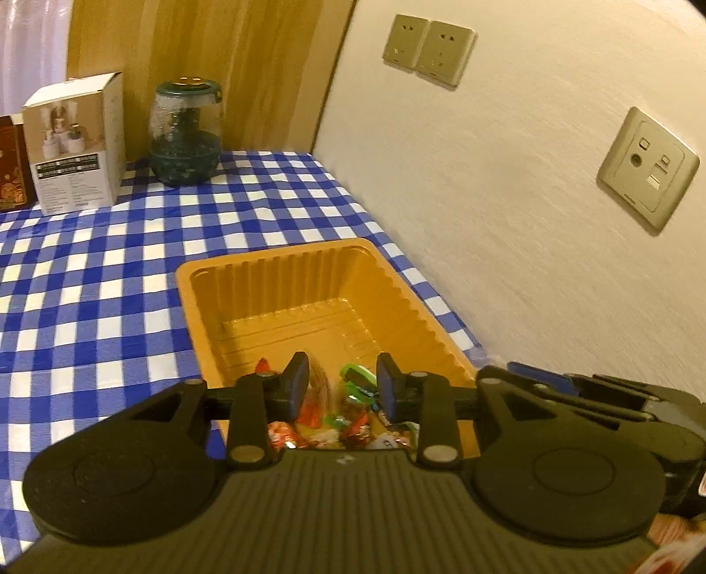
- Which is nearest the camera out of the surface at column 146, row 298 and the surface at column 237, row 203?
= surface at column 146, row 298
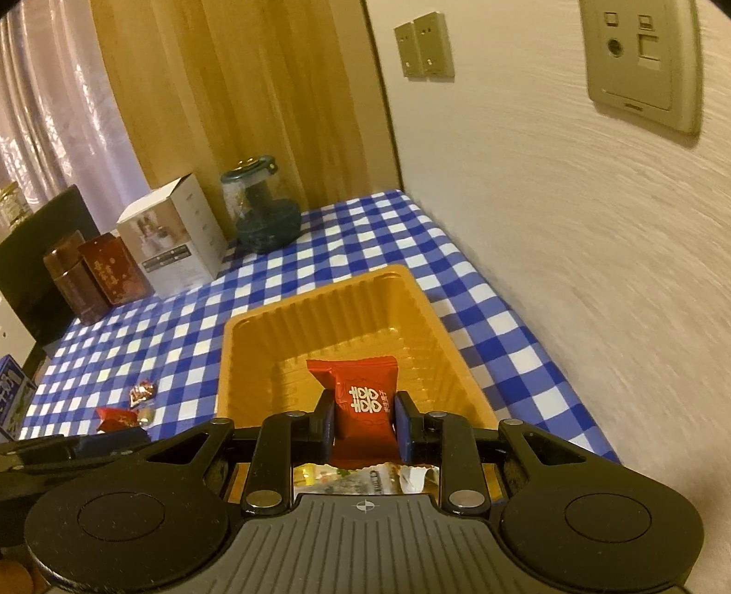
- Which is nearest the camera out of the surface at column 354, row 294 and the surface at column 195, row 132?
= surface at column 354, row 294
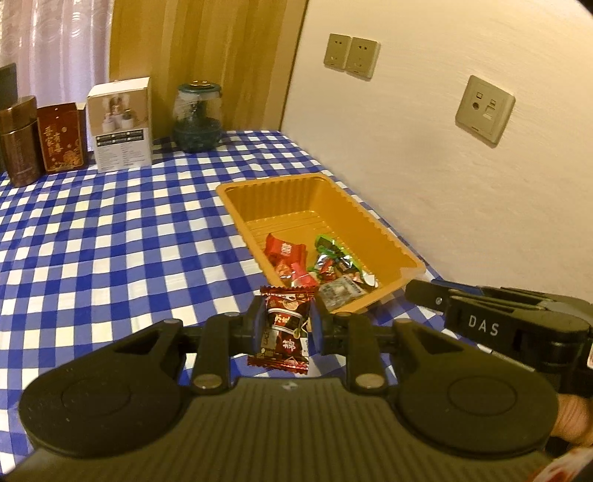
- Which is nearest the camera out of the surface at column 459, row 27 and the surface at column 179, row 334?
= surface at column 179, row 334
